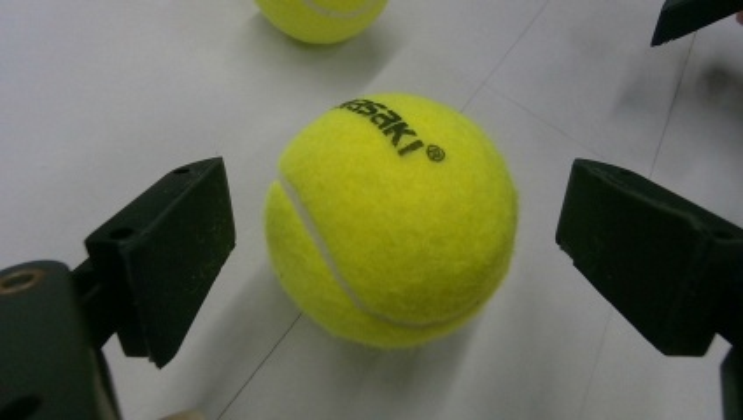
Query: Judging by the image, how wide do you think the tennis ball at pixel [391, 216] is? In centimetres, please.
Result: Around 5.9 centimeters.
